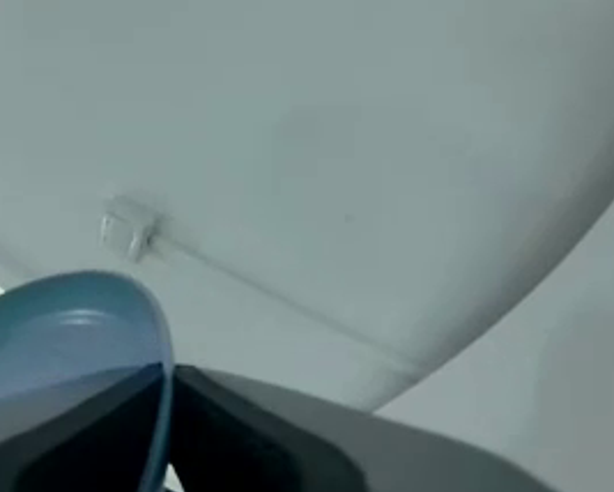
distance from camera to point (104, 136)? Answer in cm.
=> 43.3 centimetres.
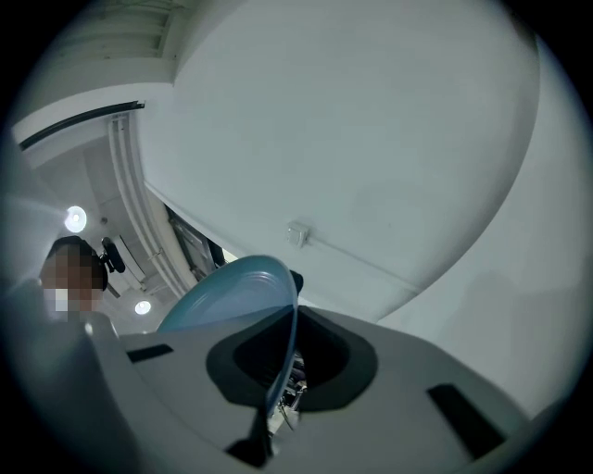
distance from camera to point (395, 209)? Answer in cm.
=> 35.6 centimetres.
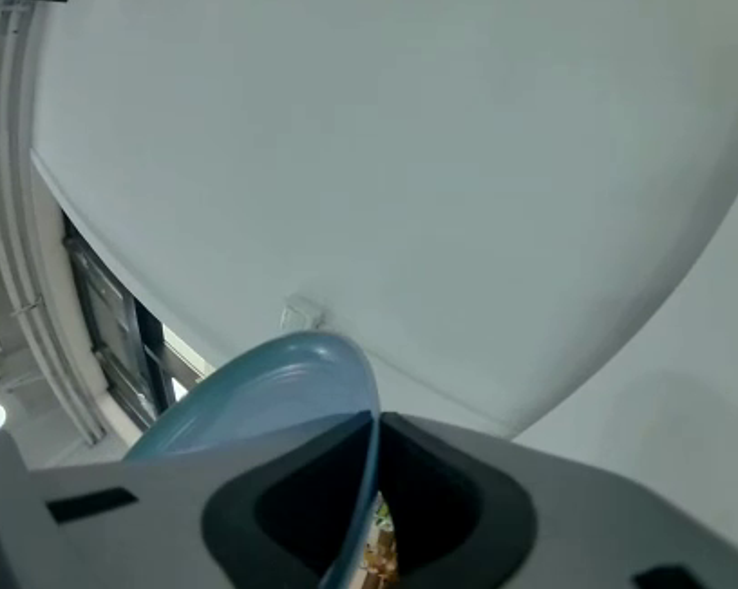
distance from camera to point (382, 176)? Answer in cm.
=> 41.8 centimetres.
